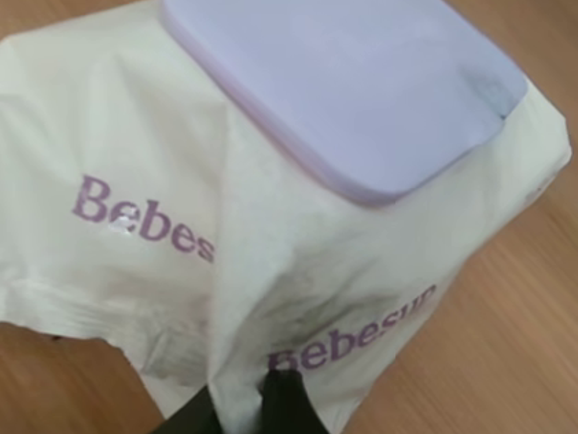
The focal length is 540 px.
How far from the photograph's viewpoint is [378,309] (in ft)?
0.427

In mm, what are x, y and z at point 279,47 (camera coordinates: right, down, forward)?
(-2, -40, 130)

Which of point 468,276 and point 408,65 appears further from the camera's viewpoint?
point 468,276

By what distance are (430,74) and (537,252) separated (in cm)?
14.1

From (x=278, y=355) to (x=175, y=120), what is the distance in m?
0.056

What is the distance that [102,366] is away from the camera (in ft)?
0.460

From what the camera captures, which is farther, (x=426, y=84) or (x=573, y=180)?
(x=573, y=180)

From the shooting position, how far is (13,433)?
0.124 m

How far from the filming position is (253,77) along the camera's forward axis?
0.394 ft

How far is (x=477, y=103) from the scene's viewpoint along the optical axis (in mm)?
151

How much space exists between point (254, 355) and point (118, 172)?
1.98 inches

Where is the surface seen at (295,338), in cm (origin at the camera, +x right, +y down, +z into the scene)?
(0.2, 2.8, 12.0)

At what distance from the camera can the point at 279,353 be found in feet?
0.389

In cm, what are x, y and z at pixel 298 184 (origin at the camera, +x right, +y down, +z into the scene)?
(0.2, -0.7, 11.4)

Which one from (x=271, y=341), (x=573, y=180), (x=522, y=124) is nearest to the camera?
(x=271, y=341)

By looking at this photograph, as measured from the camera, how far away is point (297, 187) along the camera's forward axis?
0.373 ft

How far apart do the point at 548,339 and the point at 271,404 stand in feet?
0.546

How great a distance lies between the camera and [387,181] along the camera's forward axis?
0.390ft

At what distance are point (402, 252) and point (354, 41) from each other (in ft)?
0.188

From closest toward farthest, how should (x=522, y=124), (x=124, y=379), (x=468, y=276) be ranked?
(x=124, y=379) → (x=522, y=124) → (x=468, y=276)

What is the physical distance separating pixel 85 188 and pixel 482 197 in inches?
4.13

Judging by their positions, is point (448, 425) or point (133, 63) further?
point (448, 425)

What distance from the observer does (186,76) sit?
0.118m
